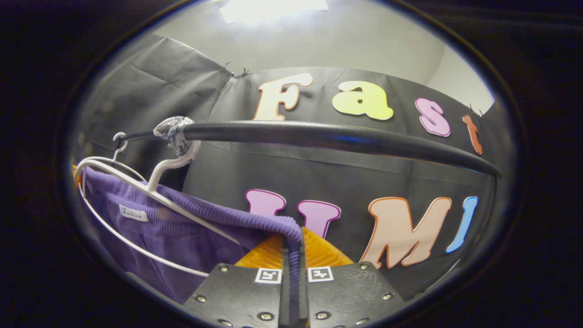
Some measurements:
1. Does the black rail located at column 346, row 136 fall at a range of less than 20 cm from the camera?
Yes.
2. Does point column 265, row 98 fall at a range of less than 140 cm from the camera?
Yes.
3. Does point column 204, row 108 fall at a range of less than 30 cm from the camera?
No.
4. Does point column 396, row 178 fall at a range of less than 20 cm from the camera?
No.
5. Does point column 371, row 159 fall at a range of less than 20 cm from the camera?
No.
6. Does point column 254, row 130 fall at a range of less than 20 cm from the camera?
Yes.
